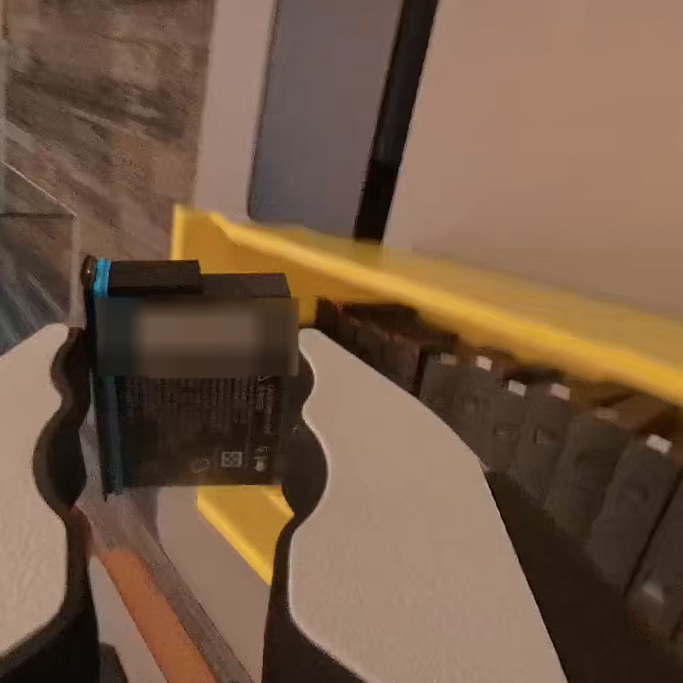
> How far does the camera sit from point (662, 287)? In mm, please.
Looking through the camera, point (662, 287) is about 238 millimetres away.
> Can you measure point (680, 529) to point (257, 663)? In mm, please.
The segment joining point (680, 529) and point (257, 663) has a length of 307 millimetres.
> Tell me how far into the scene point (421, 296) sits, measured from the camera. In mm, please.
The camera sees point (421, 296) at a depth of 165 millimetres.
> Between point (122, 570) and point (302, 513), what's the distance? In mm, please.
Between point (122, 570) and point (302, 513), the distance is 450 millimetres.
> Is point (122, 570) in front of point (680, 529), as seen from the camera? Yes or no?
No.
